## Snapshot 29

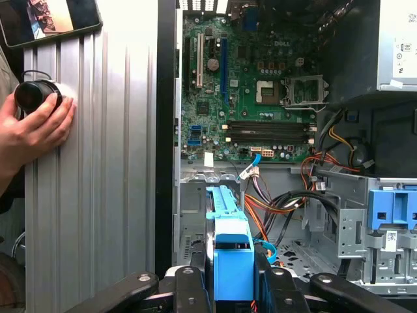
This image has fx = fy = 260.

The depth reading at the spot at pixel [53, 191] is 444 mm.
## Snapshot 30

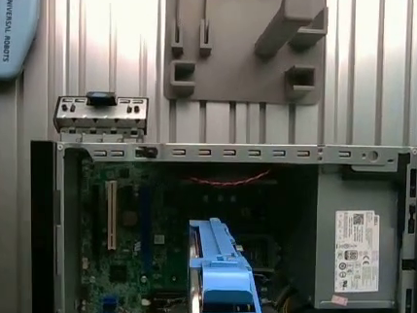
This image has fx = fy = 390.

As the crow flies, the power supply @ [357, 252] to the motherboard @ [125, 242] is 274 mm.
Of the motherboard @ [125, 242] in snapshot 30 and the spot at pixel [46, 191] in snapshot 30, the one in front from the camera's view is the spot at pixel [46, 191] in snapshot 30.
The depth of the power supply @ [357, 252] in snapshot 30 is 362 mm.
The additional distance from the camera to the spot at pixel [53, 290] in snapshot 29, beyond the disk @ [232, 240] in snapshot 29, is 310 mm.
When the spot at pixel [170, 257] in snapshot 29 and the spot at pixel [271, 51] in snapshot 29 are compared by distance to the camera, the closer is the spot at pixel [170, 257] in snapshot 29.
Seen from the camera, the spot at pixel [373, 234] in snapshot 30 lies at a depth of 363 mm.
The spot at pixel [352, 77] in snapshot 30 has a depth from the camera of 531 mm.
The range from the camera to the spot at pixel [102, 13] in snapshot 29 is 438 mm.
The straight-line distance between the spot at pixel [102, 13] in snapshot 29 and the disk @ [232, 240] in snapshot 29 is 463 mm.
